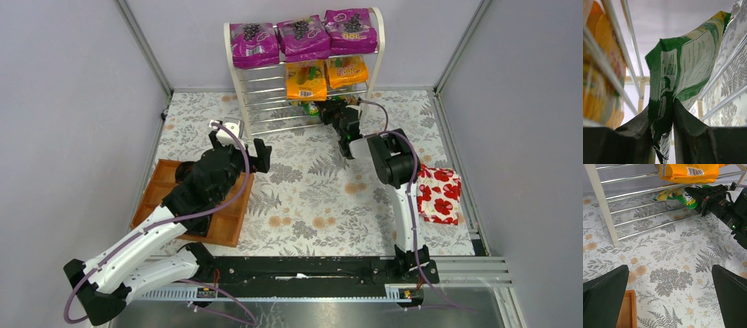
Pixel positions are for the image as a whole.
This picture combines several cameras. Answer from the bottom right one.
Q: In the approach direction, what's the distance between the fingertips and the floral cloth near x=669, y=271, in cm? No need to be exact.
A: approximately 15cm
